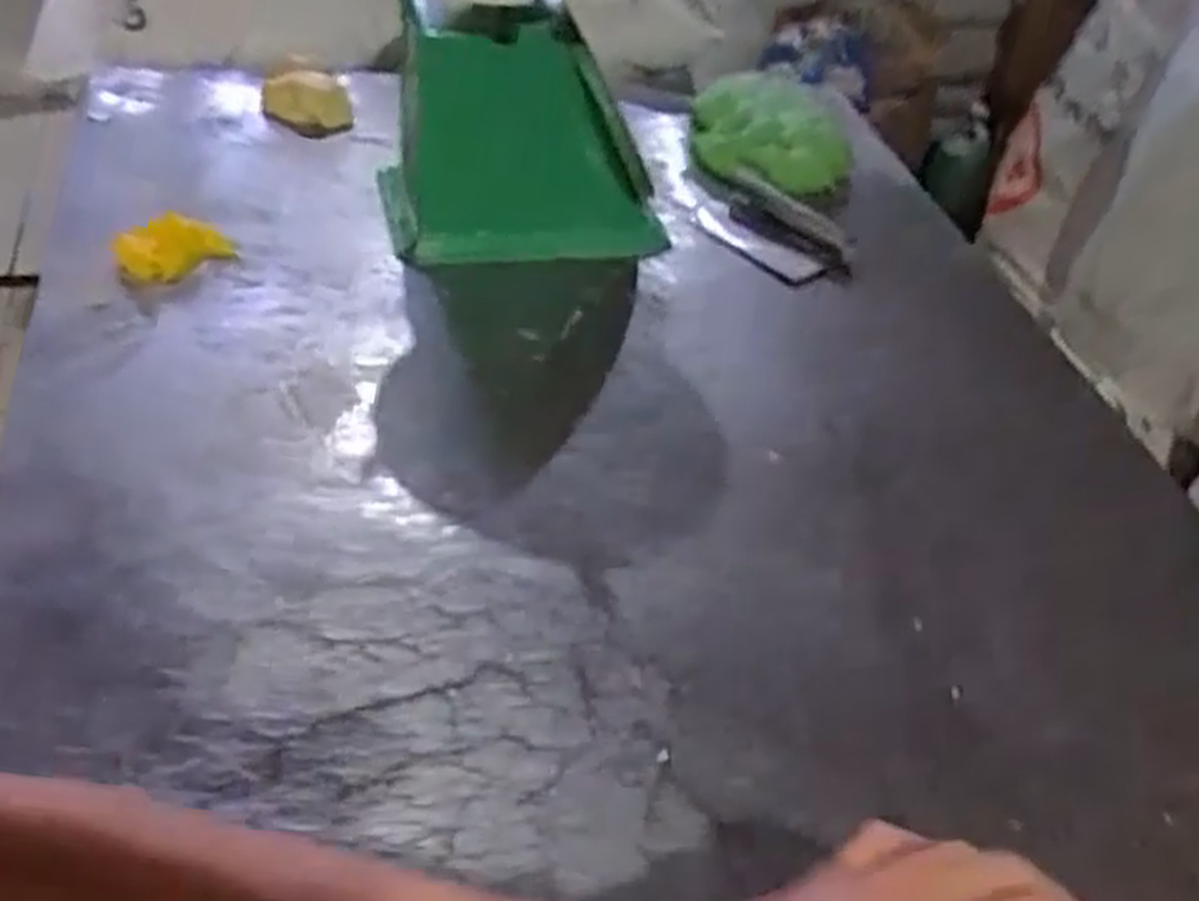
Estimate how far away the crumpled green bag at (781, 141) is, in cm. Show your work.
Edges: (689, 139), (847, 139)
True size ≈ 17.6 cm
Size in the image = 847 - 689 = 158 px
Focal length ≈ 1090 px
Distance = focal length · true size / size in the image = 1090 · 17.6 / 158 = 121.4 cm
